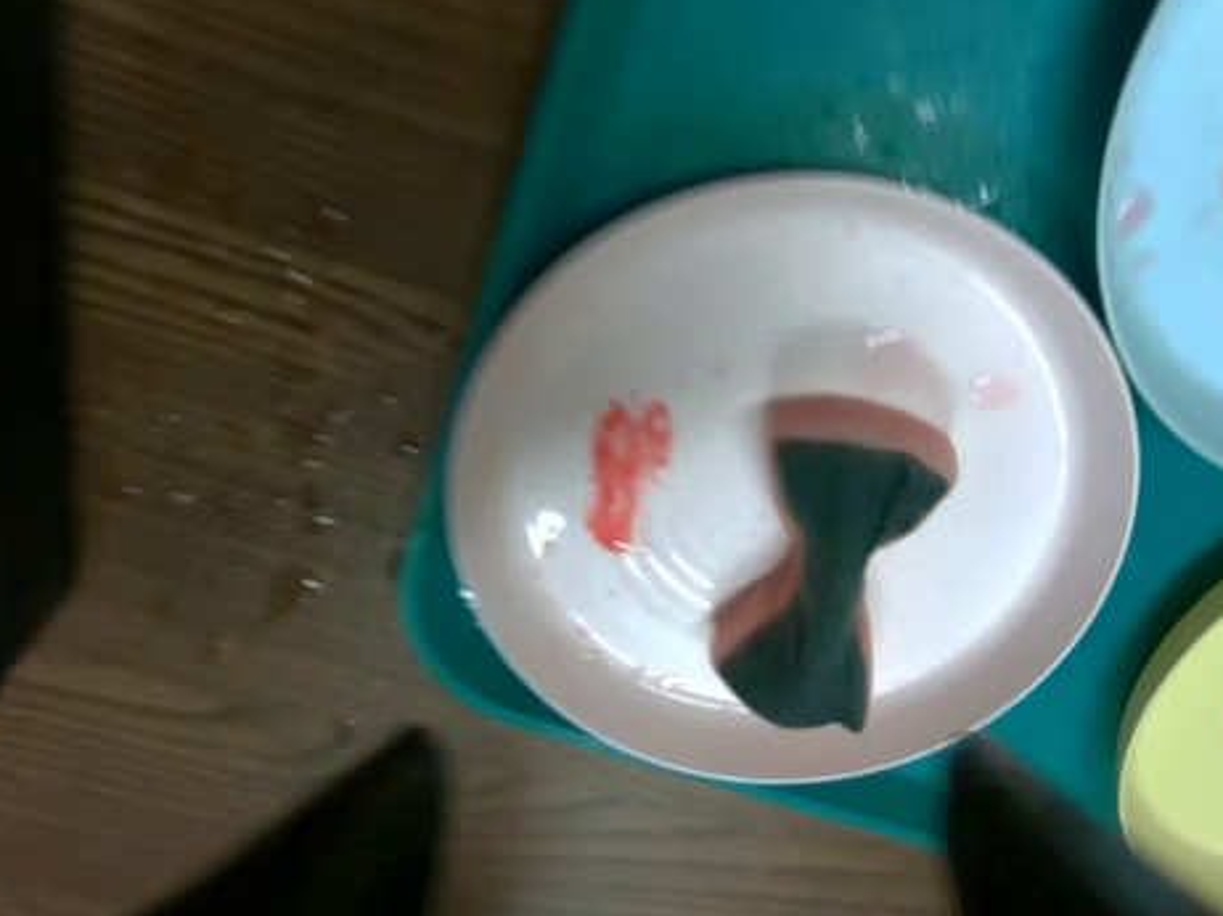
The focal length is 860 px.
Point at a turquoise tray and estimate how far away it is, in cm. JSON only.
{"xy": [938, 88], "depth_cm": 20.8}
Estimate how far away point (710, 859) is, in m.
0.33
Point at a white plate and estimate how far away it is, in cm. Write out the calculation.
Position in the image: (761, 292)
Edge pixels: (451, 479), (1134, 479)
Span in pixels = 1134 - 451 = 683 px
True span ≈ 18.6 cm
Depth = focal length * true span / span in pixels = 860 * 18.6 / 683 = 23.4 cm
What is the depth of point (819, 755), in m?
0.28
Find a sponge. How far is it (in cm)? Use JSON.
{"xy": [866, 464], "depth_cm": 21.9}
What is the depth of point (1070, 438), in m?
0.24
